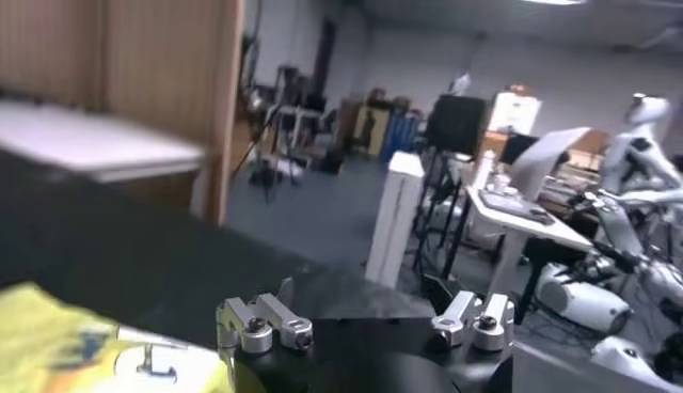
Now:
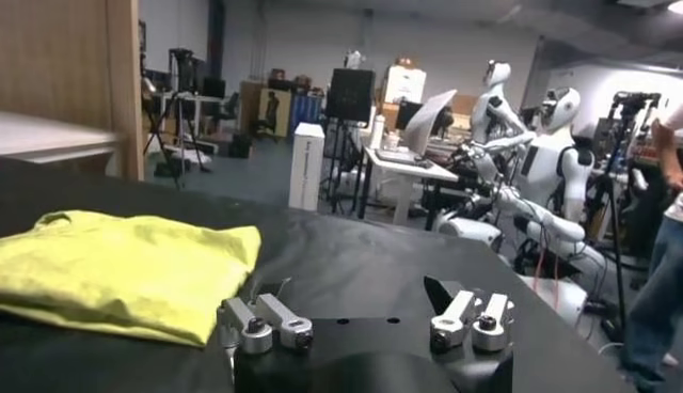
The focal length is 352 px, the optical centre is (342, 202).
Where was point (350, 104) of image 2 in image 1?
[454, 134]
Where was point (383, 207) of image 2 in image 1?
[476, 248]
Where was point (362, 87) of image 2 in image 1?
[470, 117]
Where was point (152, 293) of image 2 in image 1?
out of view
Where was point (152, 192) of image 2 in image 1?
[210, 241]
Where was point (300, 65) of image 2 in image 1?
[402, 85]
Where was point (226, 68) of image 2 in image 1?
[330, 85]
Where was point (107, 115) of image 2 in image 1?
[207, 129]
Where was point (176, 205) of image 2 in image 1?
[231, 266]
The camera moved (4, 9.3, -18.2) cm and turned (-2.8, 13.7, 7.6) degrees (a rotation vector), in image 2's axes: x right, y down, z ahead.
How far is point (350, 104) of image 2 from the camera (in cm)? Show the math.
In image 1: (454, 134)
Lens distortion: small
Corrected for the turn = (454, 134) rotated by (2.8, -13.7, -7.6) degrees = (357, 111)
Disparity in x = 357 - 350 = 7 px, too small to triangulate
Estimated depth: about 229.8 cm
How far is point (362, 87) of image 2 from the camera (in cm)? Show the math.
In image 1: (470, 117)
Lens distortion: small
Corrected for the turn = (470, 117) rotated by (2.8, -13.7, -7.6) degrees = (369, 93)
Disparity in x = 369 - 362 = 7 px, too small to triangulate
Estimated depth: about 224.7 cm
